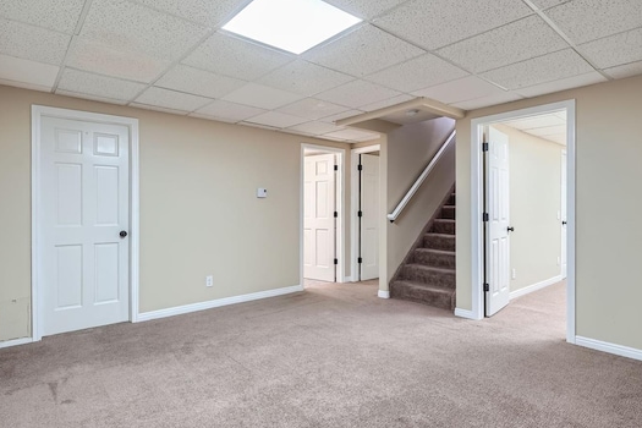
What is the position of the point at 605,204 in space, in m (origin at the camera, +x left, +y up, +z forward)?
(-2.32, 0.07, 3.22)

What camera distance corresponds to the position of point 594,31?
229cm

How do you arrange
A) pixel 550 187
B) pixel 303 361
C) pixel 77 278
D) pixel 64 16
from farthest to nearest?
pixel 550 187, pixel 77 278, pixel 303 361, pixel 64 16

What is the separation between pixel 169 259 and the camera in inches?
161

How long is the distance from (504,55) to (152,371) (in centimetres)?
329

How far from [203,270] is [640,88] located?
4.37 metres

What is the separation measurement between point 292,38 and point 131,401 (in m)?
2.44

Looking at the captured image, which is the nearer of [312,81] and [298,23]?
[298,23]

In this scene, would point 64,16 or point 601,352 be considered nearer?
point 64,16

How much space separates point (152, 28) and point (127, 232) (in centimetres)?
235

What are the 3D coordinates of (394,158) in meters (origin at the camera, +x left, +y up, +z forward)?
(-0.99, 0.76, 5.22)

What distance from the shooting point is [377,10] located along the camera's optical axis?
202cm

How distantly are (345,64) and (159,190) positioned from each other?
2449 millimetres

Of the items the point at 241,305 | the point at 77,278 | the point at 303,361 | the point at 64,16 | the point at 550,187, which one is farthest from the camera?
the point at 550,187

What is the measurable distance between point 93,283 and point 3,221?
953 millimetres

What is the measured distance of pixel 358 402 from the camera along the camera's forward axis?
2.27 m

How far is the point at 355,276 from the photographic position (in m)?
6.17

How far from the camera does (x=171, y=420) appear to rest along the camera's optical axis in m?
2.05

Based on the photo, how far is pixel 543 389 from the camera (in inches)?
98.9

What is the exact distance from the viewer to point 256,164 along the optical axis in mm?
4846

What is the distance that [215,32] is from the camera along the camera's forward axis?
2.23 metres

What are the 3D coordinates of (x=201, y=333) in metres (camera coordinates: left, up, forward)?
(1.13, -1.12, 3.50)

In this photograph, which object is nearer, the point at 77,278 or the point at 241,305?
the point at 77,278
